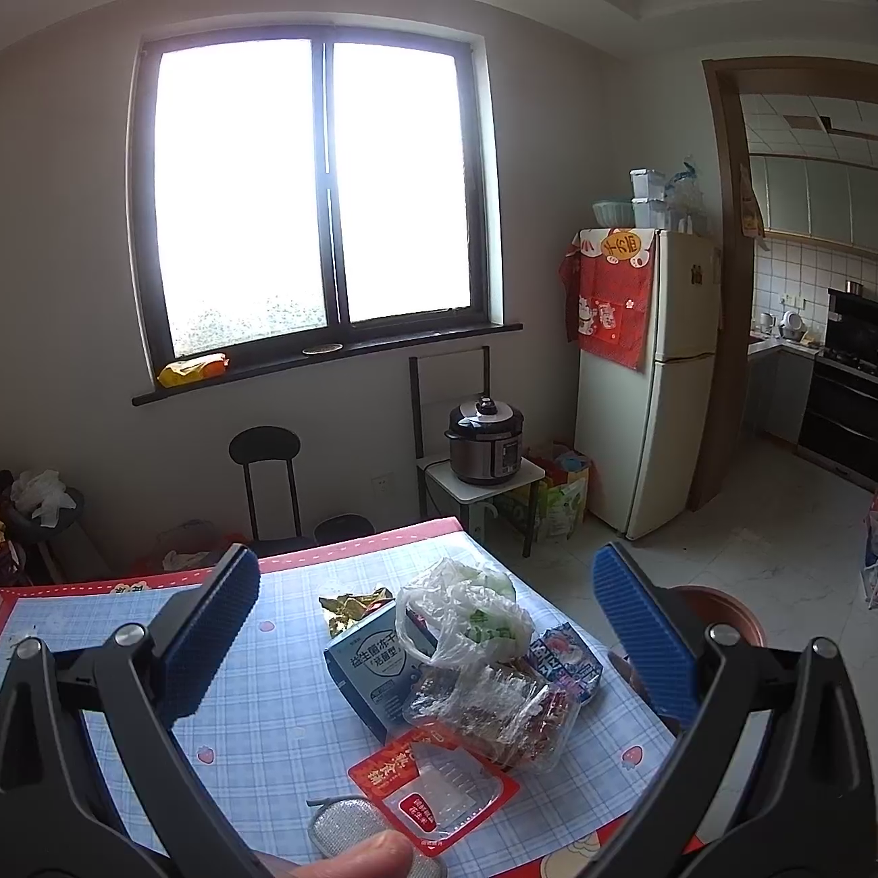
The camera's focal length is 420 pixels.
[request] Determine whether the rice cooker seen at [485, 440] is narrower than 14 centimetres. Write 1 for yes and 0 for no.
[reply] 0
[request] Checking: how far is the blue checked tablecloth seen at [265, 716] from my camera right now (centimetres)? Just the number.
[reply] 43.3
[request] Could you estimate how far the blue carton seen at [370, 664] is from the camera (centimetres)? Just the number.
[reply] 45.4
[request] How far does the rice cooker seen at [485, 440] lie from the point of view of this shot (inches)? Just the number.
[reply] 56.0
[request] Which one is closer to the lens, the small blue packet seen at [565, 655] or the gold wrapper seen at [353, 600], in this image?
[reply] small blue packet
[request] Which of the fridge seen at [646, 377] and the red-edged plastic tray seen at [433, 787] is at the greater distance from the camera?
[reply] fridge
